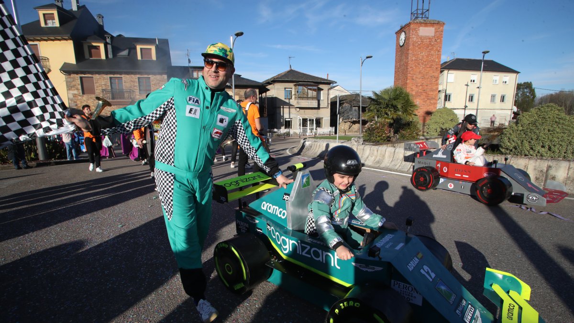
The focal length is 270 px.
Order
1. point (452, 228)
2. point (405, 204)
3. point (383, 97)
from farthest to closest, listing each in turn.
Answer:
point (383, 97) > point (405, 204) > point (452, 228)

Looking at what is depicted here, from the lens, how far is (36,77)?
5.58ft

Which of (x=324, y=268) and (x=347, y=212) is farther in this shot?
(x=347, y=212)

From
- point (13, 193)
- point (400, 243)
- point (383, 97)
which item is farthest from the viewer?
point (383, 97)

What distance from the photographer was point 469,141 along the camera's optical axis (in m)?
5.90

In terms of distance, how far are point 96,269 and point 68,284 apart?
0.30 m

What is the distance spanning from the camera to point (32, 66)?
67.0 inches

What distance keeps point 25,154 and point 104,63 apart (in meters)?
21.9

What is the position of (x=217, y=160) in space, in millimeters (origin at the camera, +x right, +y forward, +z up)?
(-2860, 11031, 59)

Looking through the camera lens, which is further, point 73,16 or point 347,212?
point 73,16

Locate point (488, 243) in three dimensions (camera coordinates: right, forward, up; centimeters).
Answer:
(275, 363, -112)

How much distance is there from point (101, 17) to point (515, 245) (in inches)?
1666

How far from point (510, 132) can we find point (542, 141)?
0.79 metres

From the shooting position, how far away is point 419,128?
58.3 ft

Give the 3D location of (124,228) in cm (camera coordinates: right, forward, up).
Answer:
(-255, 419, -104)

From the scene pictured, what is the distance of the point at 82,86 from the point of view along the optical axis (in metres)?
26.8

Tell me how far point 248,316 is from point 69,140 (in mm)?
11653

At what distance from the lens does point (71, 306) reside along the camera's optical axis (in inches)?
96.1

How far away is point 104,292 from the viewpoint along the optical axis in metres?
2.64

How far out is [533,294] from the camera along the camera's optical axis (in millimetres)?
2596

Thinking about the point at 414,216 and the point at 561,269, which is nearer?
the point at 561,269

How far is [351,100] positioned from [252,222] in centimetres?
3719

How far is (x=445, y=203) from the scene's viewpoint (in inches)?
211
